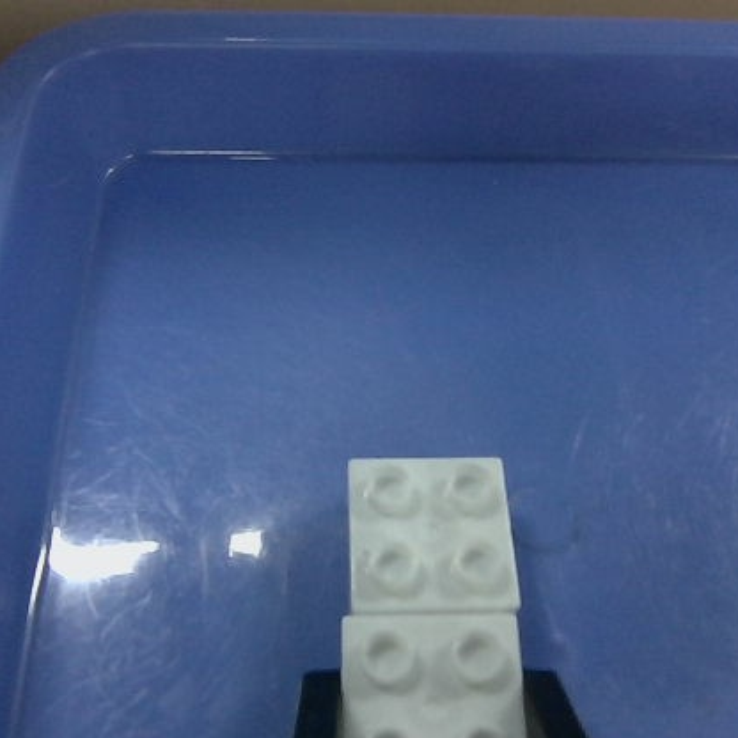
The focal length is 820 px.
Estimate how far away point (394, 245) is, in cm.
22.3
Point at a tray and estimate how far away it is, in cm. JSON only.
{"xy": [249, 252], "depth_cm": 21.9}
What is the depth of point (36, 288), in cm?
19.4
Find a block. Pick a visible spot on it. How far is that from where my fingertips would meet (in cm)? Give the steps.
Where the fingertips would meet: pixel (431, 728), depth ~ 16.0 cm
Block: pixel (430, 524), depth ~ 16.0 cm
Forward = object depth - fingertip depth = 16.0 - 16.0 = 0.0 cm
Right of the fingertips ~ 0.0 cm
Down from the fingertips ~ -4.0 cm
Straight-line distance = sqrt(forward**2 + right**2 + down**2) = sqrt(0.0**2 + 0.0**2 + (-4.0)**2) = 4.0 cm
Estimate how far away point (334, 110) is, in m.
0.23
